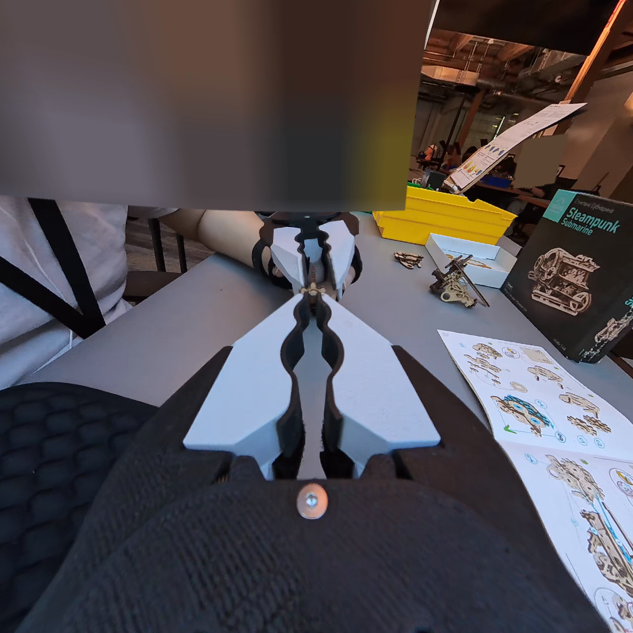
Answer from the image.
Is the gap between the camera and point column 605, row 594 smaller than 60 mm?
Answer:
No
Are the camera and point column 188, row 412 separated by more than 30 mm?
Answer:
Yes
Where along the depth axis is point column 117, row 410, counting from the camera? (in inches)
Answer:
6.6 in
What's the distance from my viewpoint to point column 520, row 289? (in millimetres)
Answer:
436 mm
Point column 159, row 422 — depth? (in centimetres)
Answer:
6.9 cm
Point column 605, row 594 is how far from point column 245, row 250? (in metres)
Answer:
0.421 m
